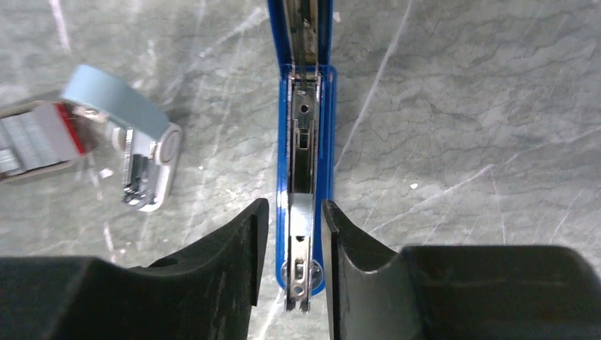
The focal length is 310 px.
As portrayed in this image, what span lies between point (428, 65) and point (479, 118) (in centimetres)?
4.3

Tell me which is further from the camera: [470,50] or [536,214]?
[536,214]

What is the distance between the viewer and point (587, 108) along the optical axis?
0.169 meters

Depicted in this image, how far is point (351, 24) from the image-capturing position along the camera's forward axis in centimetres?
16.6

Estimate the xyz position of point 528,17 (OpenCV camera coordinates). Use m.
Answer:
(0.116, -0.079, 0.158)

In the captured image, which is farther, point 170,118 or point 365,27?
point 170,118

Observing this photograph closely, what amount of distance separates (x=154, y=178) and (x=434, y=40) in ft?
0.602

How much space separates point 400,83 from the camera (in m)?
0.173

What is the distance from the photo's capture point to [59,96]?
0.193 meters

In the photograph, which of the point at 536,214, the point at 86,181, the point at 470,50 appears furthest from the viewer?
the point at 86,181

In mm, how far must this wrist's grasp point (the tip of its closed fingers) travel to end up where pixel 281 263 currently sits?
58

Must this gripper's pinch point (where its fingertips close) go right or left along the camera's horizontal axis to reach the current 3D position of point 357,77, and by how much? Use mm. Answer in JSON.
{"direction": "right", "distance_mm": 35}

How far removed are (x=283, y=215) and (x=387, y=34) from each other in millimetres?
116

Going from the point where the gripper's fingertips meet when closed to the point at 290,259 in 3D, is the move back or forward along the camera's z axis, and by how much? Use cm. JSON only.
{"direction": "forward", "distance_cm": 2.8}

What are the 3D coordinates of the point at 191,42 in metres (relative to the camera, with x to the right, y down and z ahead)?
(-0.066, -0.072, 0.176)

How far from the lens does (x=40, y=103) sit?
0.185 metres

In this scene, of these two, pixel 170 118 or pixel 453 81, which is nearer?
pixel 453 81

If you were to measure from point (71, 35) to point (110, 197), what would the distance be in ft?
0.341

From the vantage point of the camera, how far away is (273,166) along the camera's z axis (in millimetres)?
194

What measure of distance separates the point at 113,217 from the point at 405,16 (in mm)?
228

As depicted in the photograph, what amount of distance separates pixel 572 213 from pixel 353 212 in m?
0.134

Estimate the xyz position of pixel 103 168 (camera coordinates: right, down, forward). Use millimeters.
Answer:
(-136, 0, 205)

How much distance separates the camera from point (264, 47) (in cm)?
17.4

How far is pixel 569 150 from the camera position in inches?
6.93

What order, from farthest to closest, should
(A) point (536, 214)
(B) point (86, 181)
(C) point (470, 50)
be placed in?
(B) point (86, 181) > (A) point (536, 214) > (C) point (470, 50)

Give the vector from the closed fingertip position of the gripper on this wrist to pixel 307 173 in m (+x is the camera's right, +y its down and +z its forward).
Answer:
(0.006, -0.016, 0.015)

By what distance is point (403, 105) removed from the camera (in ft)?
0.580
